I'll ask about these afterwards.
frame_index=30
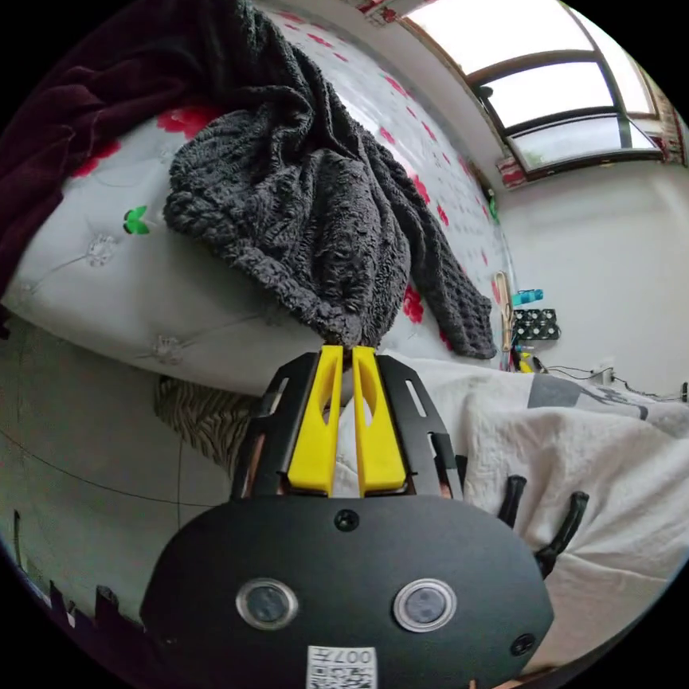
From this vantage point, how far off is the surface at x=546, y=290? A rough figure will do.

1406 mm

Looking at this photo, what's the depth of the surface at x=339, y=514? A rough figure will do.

48 mm

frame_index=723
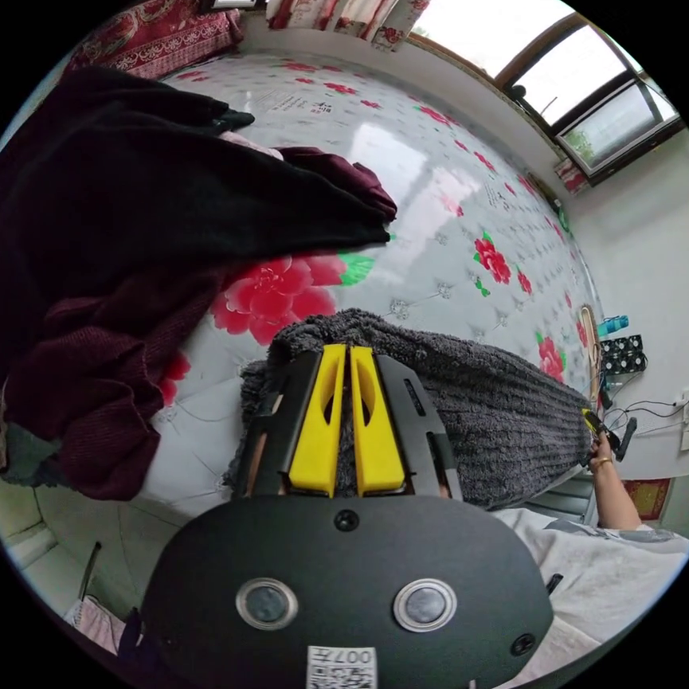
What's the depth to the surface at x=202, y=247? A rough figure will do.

243 mm

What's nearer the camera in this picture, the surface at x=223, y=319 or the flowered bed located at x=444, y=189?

the surface at x=223, y=319

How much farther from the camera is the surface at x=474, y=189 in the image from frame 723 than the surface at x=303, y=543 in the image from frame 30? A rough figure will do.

612 mm

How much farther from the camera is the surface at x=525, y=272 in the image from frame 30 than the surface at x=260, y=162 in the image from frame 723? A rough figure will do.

1331 mm

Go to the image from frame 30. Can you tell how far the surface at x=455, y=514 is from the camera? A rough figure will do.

44 mm

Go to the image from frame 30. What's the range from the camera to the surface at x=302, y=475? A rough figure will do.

61 mm

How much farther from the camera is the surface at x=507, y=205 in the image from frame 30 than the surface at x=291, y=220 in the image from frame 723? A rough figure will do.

1377 mm

